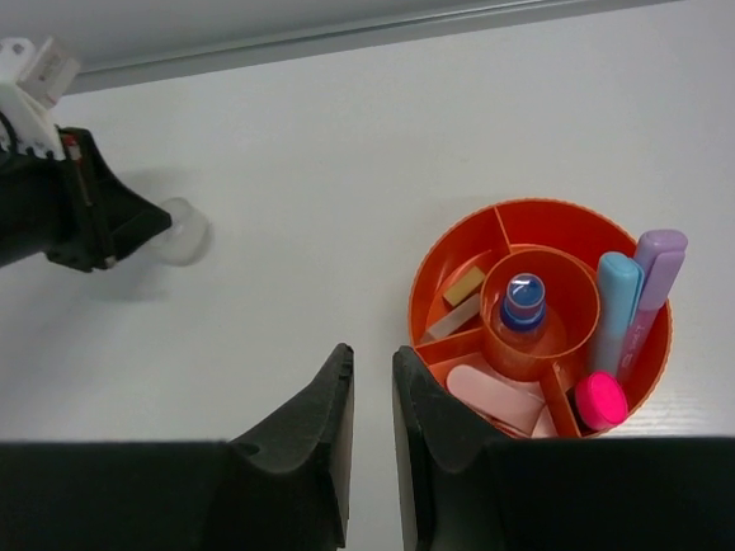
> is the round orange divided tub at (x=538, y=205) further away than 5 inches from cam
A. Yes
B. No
A. Yes
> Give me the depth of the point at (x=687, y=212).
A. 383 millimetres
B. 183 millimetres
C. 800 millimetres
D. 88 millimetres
A. 383 millimetres
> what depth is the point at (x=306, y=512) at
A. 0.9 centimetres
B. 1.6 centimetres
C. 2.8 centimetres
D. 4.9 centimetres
D. 4.9 centimetres
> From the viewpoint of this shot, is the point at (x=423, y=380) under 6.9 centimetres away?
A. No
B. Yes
A. No
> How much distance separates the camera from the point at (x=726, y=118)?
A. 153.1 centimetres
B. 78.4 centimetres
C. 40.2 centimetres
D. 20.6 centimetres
C. 40.2 centimetres
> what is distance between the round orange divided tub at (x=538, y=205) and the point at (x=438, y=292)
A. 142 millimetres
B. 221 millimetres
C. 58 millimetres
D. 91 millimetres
D. 91 millimetres
